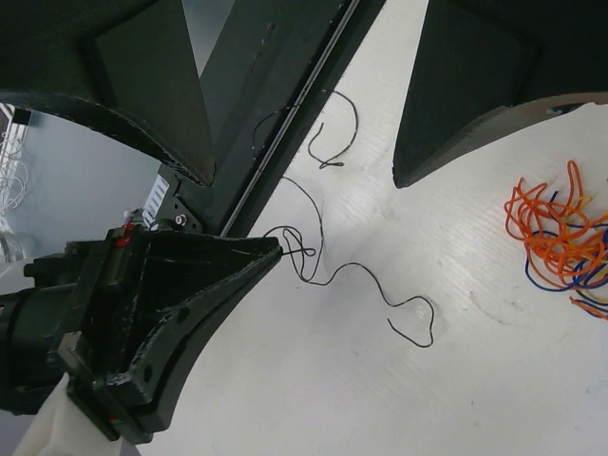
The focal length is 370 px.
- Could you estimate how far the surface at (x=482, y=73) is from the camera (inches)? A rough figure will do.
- Looking through the camera, the surface at (x=482, y=73) is about 3 inches away.
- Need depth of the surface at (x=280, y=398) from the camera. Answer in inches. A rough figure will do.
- From where the picture was taken, the surface at (x=280, y=398) is about 15 inches away.
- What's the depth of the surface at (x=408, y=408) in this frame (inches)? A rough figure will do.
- The estimated depth of the surface at (x=408, y=408) from the camera is 12 inches.
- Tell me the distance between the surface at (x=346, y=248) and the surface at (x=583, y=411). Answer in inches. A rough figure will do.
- The direct distance between the surface at (x=346, y=248) and the surface at (x=583, y=411) works out to 8 inches.
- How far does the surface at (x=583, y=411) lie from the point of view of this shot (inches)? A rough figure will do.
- The estimated depth of the surface at (x=583, y=411) from the camera is 10 inches.
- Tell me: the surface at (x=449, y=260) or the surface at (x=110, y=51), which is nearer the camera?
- Checking the surface at (x=449, y=260) against the surface at (x=110, y=51), the one with less depth is the surface at (x=110, y=51).
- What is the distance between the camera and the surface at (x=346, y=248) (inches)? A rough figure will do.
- From the viewpoint of this photo, the surface at (x=346, y=248) is 14 inches away.
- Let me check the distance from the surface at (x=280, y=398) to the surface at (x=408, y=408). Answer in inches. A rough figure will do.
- The estimated distance from the surface at (x=408, y=408) to the surface at (x=280, y=398) is 5 inches.
